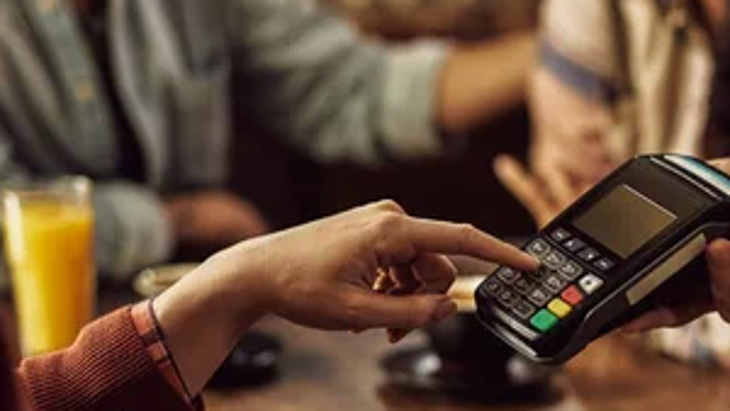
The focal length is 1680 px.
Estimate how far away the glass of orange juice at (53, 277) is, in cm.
191.7
